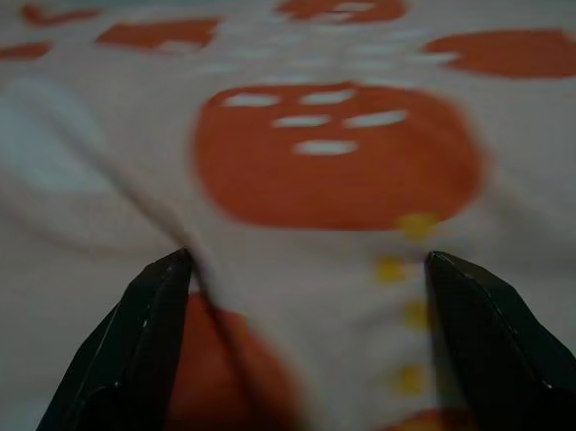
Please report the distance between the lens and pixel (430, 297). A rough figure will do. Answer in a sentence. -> Relative to the camera, pixel (430, 297) sits at a depth of 4 inches.
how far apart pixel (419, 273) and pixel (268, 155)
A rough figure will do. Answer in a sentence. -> The vector from pixel (419, 273) to pixel (268, 155) has a length of 2 inches.
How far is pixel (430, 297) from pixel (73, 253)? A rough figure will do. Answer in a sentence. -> Between pixel (430, 297) and pixel (73, 253), the distance is 4 inches.
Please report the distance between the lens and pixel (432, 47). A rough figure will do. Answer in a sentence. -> The distance between the camera and pixel (432, 47) comes out to 7 inches.
